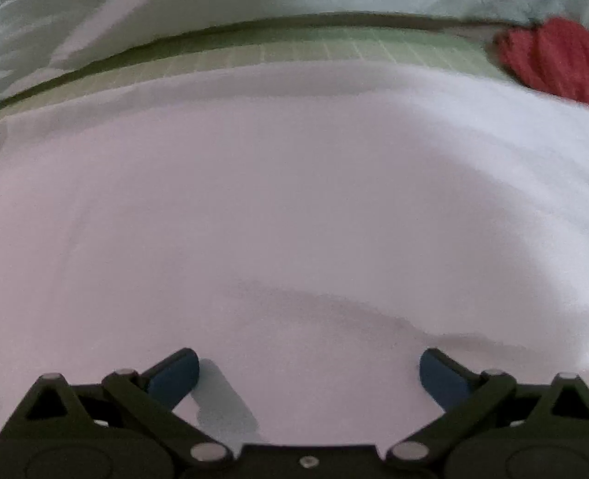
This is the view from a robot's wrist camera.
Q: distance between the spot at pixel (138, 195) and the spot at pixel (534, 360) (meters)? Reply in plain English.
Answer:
Measured in 3D, the distance from the spot at pixel (138, 195) to the spot at pixel (534, 360) is 0.261 m.
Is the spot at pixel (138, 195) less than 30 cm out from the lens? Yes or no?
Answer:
Yes.
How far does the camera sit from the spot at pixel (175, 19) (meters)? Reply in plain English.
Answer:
Looking through the camera, the spot at pixel (175, 19) is about 0.372 m away.
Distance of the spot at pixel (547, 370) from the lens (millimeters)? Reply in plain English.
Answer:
The estimated depth of the spot at pixel (547, 370) from the camera is 141 mm.
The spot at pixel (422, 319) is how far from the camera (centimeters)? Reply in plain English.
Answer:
The camera sees the spot at pixel (422, 319) at a depth of 16.0 cm.
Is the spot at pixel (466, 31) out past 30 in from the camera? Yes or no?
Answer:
No.
